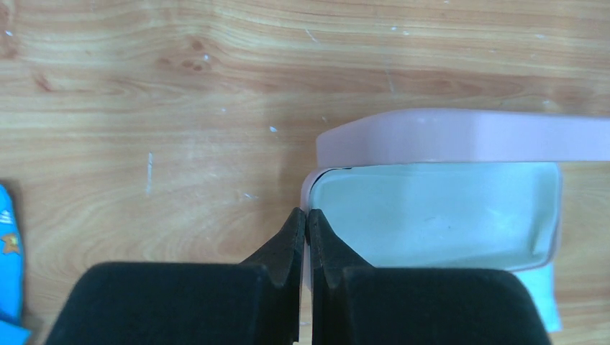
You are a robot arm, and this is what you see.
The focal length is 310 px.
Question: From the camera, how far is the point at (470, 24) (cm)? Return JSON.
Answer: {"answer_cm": 18}

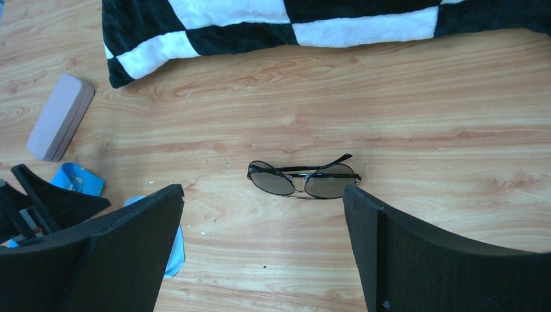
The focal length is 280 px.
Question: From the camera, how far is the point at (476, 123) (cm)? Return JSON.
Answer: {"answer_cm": 31}

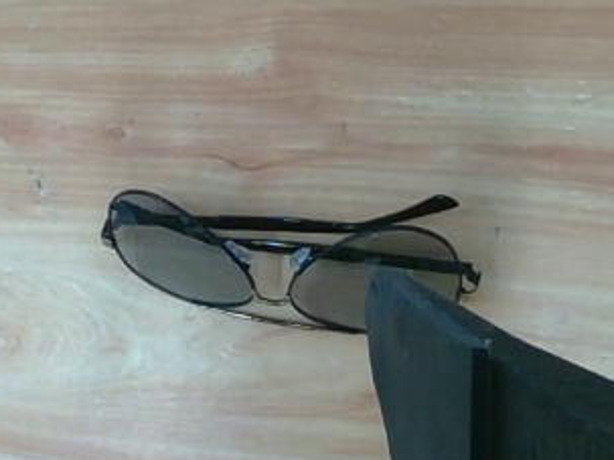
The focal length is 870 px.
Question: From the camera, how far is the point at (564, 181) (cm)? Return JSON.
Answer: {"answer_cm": 34}

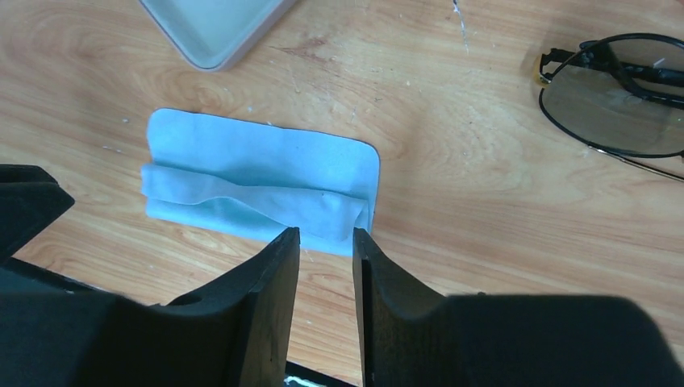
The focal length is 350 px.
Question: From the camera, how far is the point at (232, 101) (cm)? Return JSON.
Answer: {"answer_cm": 19}

